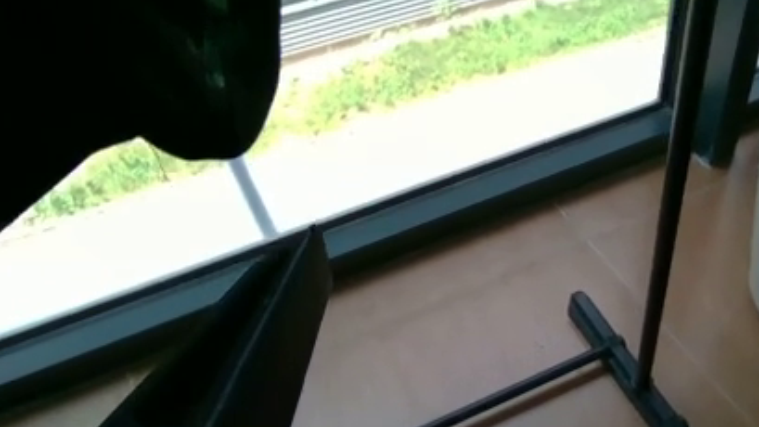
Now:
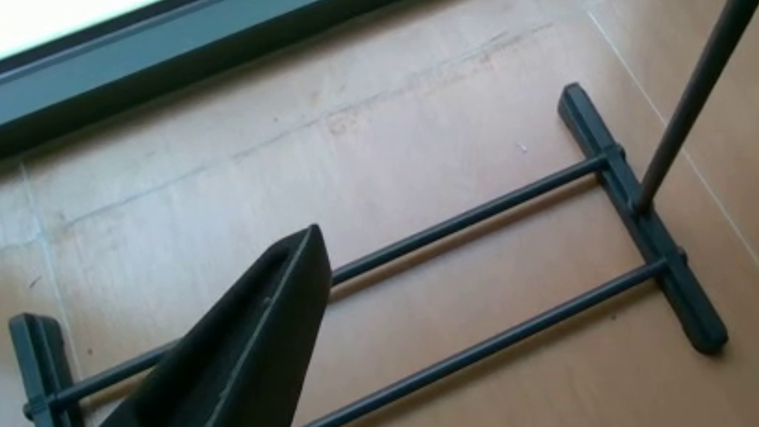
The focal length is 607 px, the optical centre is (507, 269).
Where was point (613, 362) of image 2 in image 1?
out of view
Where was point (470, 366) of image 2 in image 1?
out of view
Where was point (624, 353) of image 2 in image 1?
out of view
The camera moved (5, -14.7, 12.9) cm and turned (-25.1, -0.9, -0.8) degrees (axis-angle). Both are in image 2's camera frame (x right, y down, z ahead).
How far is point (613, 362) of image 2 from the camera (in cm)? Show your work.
In image 1: out of view, so can't triangulate
Depth ≈ 77.5 cm
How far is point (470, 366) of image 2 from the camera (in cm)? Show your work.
In image 1: out of view, so can't triangulate
Depth ≈ 76.4 cm
